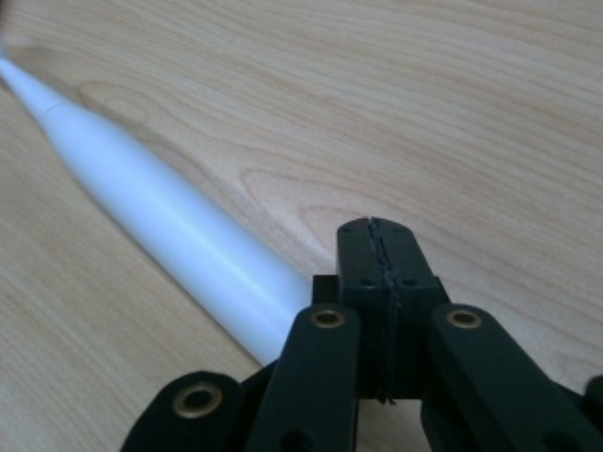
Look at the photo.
Estimate how far the handle at pixel (172, 234) lies from point (106, 341) in the physical scene. Answer in centimetres.

4.0 centimetres.

Tell me the distance from the viewpoint to the handle at pixel (172, 234). Answer in centimetres.

13.7 centimetres.

How far does the camera sit from point (76, 307)? Answer in centimetres.

14.4 centimetres.

What's the camera depth reading for point (387, 415)? Answer in centimetres.

10.1 centimetres.

